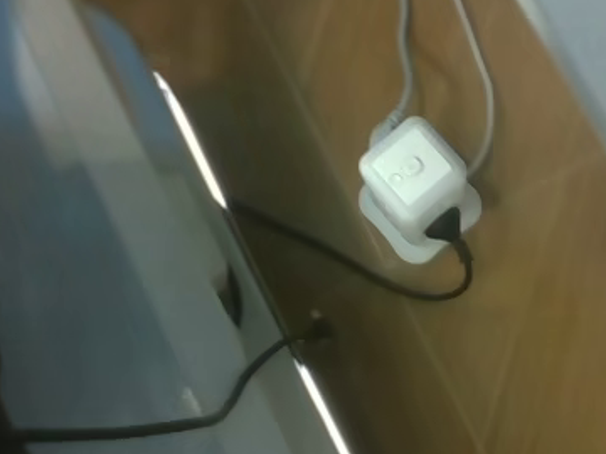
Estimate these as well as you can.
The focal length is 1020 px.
Can you measure the spot at pixel (510, 263) to the wooden floor near (549, 276)? -> ~12 millimeters.
What is the distance between the camera and the wooden floor near (549, 276)? -> ~310 millimeters.
Please report the distance between the lens and the spot at pixel (547, 231). -> ~310 millimeters.
